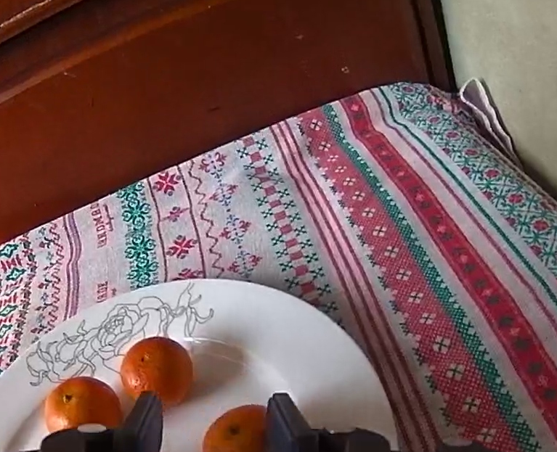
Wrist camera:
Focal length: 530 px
<question>Depth of the surface at (396, 264) from the viewer in inches? A rough figure will do.</question>
<answer>10</answer>
<question>how far away is the surface at (4, 356) from the camera in this shot
Measure in inches. A rough figure will do.</question>
<answer>11</answer>
<question>By how much does the camera's distance to the surface at (289, 100) exceed its distance to the surface at (450, 311) in inches? A rough figure will do.</question>
<answer>5</answer>
<question>Determine the distance from the surface at (396, 264) to the surface at (149, 313). Measure in inches. A rough figure will do.</question>
<answer>5</answer>
